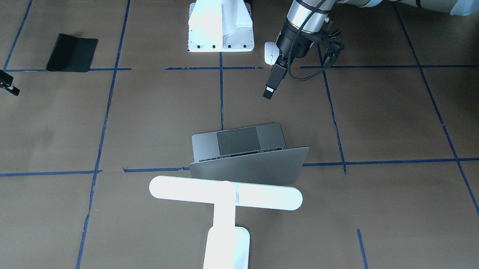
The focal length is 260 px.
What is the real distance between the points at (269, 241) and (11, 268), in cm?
70.4
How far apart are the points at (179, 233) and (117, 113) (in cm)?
46.5
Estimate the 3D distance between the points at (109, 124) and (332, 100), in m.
0.80
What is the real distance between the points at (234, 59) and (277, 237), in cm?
66.8
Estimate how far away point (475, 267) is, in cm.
74.8
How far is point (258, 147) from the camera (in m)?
0.86
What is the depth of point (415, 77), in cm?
101.8
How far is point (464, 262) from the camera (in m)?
0.75
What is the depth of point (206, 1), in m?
0.92
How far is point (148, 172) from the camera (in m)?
0.82
